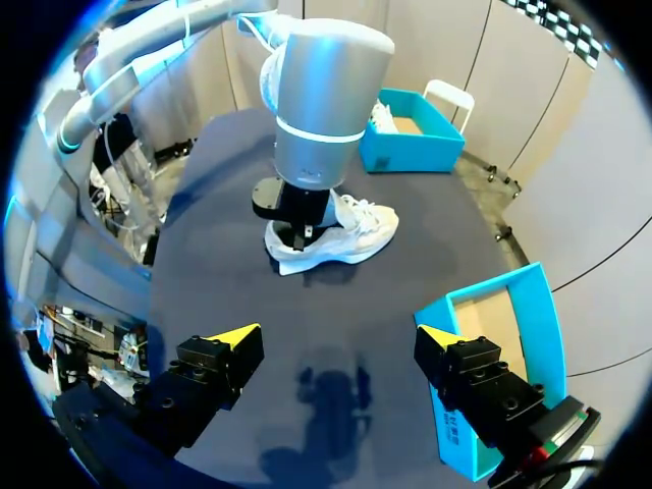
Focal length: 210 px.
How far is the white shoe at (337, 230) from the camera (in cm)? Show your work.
Actual size ≈ 24.8 cm
Edge pixels: (279, 260), (384, 207)
Size in the image = √((384 - 279)² + (260 - 207)²) = 118 px
Distance = focal length × actual size / size in the image = 210 × 24.8 / 118 = 44.1 cm
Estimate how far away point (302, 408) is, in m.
0.32
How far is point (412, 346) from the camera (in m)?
0.39
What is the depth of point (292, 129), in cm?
17.9
